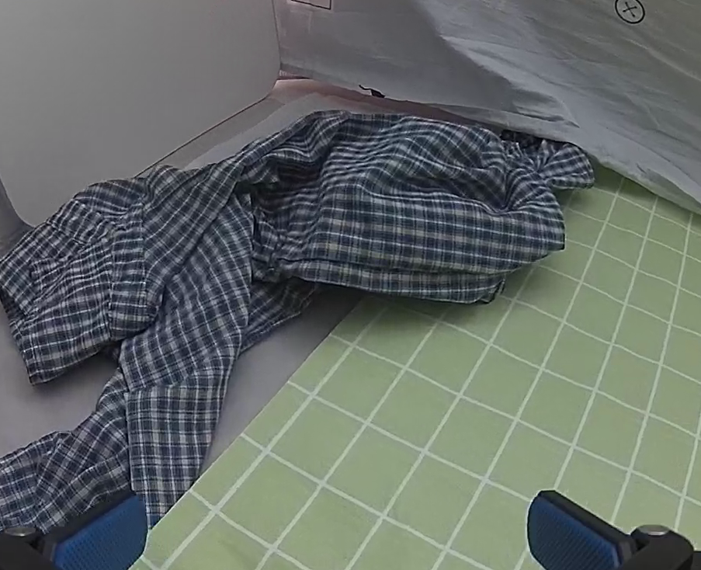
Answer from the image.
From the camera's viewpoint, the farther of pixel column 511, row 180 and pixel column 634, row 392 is pixel column 511, row 180.
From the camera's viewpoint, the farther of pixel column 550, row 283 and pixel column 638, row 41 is pixel column 638, row 41.
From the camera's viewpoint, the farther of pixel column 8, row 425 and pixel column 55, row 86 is pixel column 55, row 86.
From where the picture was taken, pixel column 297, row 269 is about 0.317 m away.
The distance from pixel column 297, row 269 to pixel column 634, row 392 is 0.193 m.
